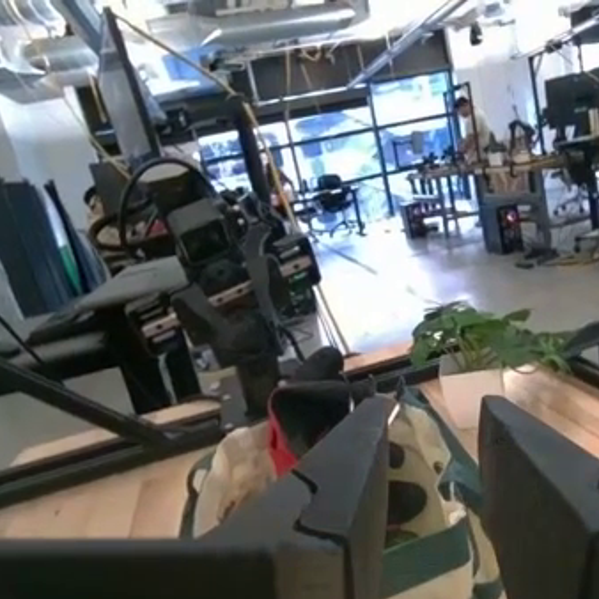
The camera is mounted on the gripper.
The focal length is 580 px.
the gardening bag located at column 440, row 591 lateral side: right
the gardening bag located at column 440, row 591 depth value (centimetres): 24.6
